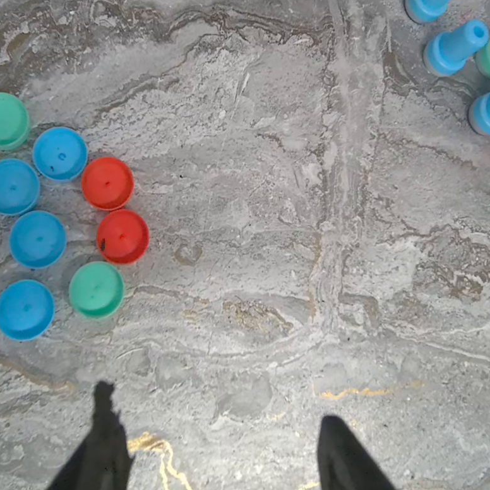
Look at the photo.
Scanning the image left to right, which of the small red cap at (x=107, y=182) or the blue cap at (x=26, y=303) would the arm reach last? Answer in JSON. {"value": "the small red cap"}
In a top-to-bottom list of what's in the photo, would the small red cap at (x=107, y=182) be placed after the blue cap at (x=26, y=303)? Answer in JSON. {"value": "no"}
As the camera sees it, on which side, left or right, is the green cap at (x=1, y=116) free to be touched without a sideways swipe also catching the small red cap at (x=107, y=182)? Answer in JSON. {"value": "left"}
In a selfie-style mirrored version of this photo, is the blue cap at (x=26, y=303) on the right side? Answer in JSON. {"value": "yes"}
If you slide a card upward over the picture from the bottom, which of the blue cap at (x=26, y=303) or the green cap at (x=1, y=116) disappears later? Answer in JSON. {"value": "the green cap"}
